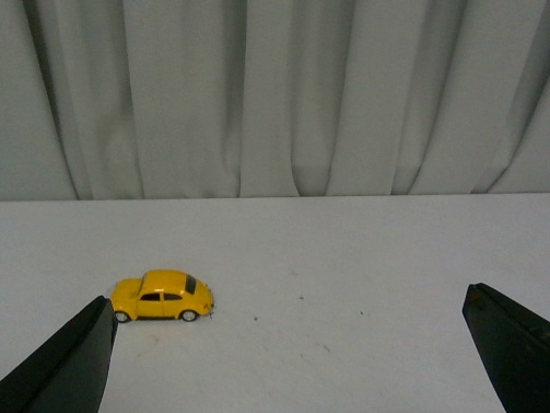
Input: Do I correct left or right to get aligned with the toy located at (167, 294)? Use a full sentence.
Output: The side of the gripper that the toy located at (167, 294) is on is the left.
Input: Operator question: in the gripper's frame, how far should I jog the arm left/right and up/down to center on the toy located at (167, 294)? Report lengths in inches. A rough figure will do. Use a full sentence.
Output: To line the gripper up with the toy located at (167, 294) in its own frame, it should move 3 inches to the left and 8 inches down.
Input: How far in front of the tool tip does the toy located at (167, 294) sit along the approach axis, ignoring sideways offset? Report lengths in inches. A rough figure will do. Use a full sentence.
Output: The forward offset of the toy located at (167, 294) from the gripper's fingertips along the approach axis is 9 inches.
